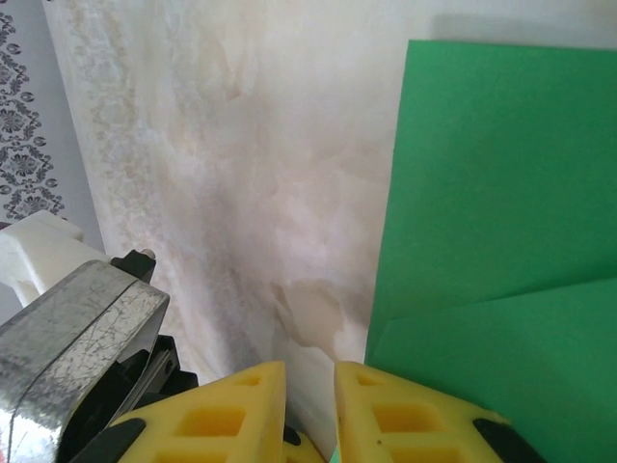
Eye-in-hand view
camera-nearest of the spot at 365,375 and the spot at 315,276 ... the spot at 365,375
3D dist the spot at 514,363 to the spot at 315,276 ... 5.9 cm
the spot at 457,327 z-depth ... 6.9 cm
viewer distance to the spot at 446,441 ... 5.7 cm
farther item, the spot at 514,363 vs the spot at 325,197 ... the spot at 325,197
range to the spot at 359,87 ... 7.9 cm
